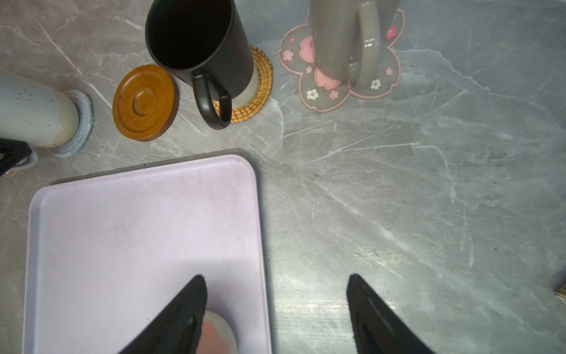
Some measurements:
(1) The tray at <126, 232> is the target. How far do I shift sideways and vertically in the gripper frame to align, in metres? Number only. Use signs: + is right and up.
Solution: -0.214, -0.117
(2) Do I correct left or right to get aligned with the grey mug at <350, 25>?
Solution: right
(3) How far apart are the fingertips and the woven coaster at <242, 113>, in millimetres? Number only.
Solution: 216
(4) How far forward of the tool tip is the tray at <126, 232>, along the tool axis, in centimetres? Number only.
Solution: 16.0
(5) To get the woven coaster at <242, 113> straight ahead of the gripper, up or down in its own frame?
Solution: up
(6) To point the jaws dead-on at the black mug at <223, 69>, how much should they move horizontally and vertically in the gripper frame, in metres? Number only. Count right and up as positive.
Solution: -0.047, 0.083
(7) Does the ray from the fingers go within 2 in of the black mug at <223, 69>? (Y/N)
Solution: N
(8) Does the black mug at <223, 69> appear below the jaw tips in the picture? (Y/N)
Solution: N
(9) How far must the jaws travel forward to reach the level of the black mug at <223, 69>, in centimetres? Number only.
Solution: 14.4
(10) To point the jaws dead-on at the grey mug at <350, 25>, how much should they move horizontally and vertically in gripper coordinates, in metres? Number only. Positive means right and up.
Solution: 0.064, 0.114
